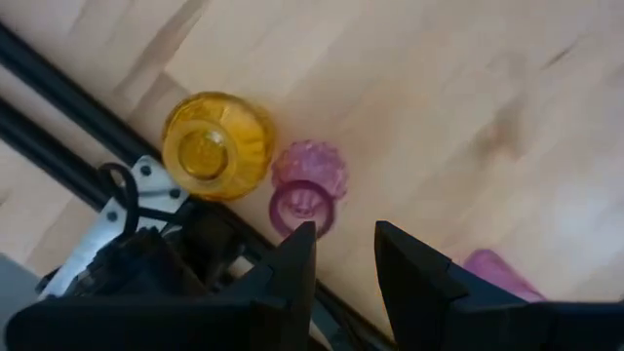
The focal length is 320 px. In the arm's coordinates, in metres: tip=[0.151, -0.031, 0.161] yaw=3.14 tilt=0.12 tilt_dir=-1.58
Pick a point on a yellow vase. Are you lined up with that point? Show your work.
Yellow vase: pixel (216, 146)
Spot straight below the gripper: (328, 161)
Gap right in the picture ≈ -0.067 m
Gap up in the picture ≈ 0.020 m
Picture right, in the arm's axes = (cos(yaw), sin(yaw)) = (cos(3.14), sin(3.14)) = (-1.000, 0.002)
Picture up, in the arm's axes = (-sin(yaw), cos(yaw)) = (-0.002, -1.000)
Move = gap right · picture right + gap up · picture up = -0.067 · (-1.000, 0.002) + 0.020 · (-0.002, -1.000) = (0.067, -0.020) m
Target = tip + move = (0.151, -0.031) + (0.067, -0.020) = (0.218, -0.051) m
Distance to move = √(0.067² + (-0.020)²) = 0.070 m
Lined up (within 0.02 m)? 0.070 ≥ 0.02, so no
